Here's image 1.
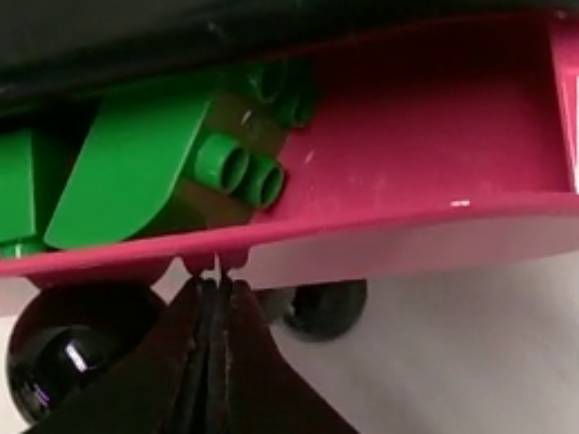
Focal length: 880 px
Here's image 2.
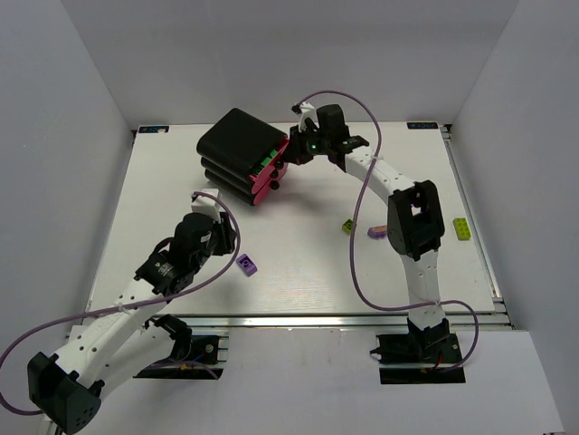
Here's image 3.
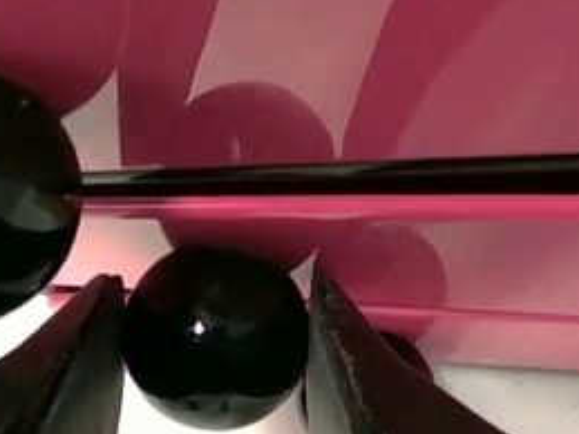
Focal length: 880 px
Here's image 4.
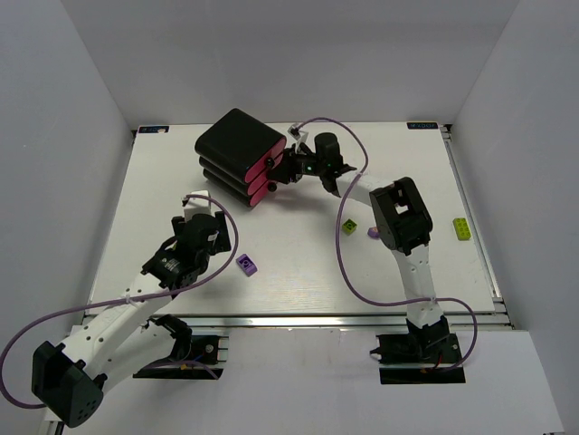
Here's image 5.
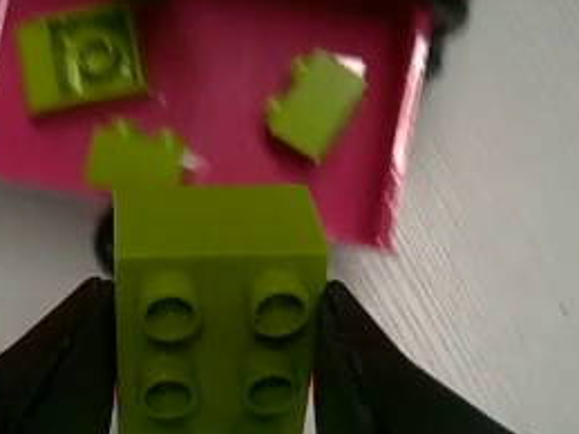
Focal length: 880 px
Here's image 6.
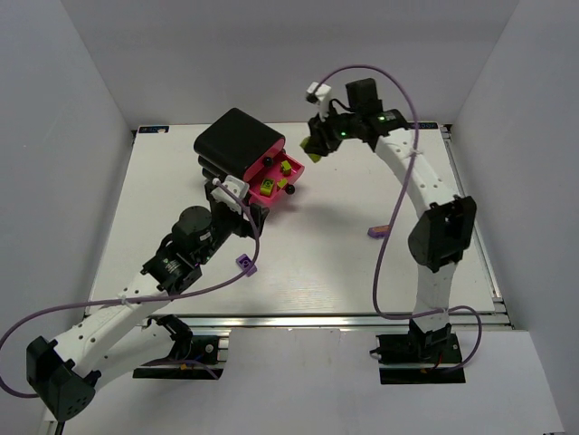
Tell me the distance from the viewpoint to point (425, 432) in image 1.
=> That's 277 millimetres.
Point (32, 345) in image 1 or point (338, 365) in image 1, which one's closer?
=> Point (32, 345) in image 1 is closest.
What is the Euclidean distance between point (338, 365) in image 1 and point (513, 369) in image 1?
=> 56 millimetres or so.
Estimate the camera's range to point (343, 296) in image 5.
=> 136 millimetres or so.
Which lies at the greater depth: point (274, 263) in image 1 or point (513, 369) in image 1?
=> Point (513, 369) in image 1, I'd say.
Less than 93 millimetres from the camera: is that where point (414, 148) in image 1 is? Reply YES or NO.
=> NO
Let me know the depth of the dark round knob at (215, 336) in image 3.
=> I'd estimate 133 millimetres.
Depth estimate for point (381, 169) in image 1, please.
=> 147 millimetres, roughly.
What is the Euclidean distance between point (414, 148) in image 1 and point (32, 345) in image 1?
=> Best guess: 71 millimetres.
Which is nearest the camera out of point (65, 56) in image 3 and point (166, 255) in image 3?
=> Point (65, 56) in image 3 is nearer.
